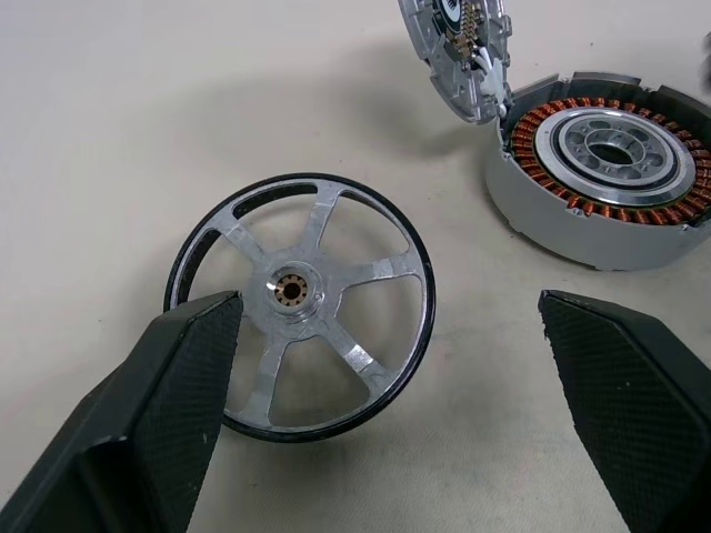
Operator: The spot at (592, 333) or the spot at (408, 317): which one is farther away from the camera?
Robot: spot at (408, 317)
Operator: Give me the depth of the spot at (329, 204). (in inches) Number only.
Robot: 5.5
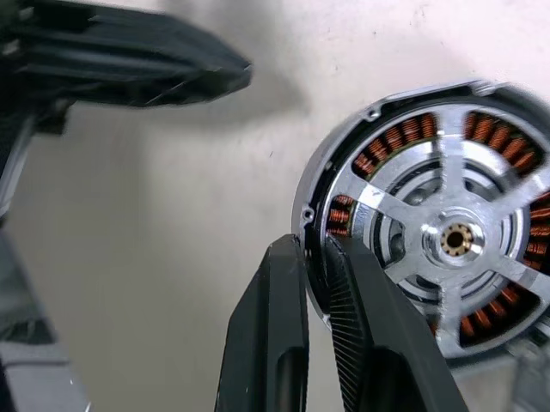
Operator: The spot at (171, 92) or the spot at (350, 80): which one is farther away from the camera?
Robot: spot at (350, 80)
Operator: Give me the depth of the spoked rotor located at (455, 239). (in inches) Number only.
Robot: 3.6
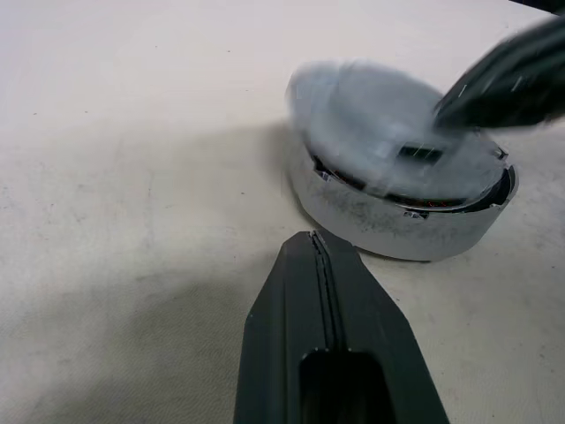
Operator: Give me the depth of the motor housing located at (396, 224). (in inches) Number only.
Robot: 4.3
